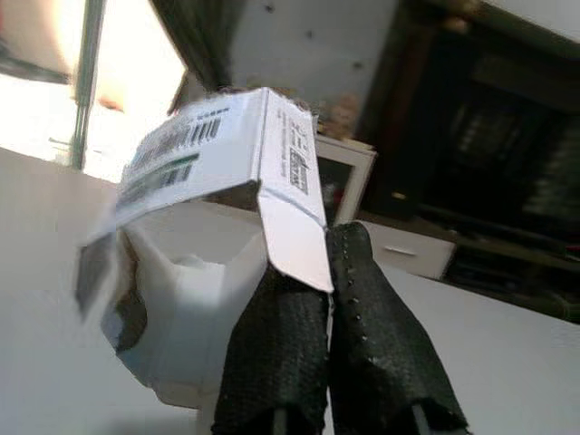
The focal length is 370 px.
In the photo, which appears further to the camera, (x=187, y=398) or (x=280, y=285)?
(x=187, y=398)

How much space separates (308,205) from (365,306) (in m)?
0.032

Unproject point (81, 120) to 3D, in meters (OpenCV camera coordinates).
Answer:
(-0.852, -0.369, 1.498)

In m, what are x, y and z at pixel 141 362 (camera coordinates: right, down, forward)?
(-0.046, 0.048, 0.114)

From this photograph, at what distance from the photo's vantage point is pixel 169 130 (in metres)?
0.115

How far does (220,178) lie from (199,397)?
0.267ft

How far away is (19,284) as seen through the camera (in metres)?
0.327

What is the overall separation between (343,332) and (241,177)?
3.8cm

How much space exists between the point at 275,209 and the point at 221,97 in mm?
61

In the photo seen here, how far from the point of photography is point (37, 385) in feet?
0.780

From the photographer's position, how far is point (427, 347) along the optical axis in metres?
0.064

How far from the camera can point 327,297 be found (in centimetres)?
6.8

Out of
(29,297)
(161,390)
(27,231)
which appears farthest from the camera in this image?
(27,231)

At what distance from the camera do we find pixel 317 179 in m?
0.107

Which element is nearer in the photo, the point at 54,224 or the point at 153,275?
the point at 153,275

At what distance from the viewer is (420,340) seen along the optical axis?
0.063 meters

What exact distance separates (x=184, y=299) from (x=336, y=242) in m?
0.066

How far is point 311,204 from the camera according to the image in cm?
9.0

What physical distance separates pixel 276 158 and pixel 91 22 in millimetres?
1657

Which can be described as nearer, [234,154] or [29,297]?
[234,154]

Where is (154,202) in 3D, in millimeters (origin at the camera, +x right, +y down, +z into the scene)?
(-32, -2, 87)

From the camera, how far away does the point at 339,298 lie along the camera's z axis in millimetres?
67

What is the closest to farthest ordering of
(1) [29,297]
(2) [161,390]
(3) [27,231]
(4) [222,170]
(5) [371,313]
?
(5) [371,313] < (4) [222,170] < (2) [161,390] < (1) [29,297] < (3) [27,231]
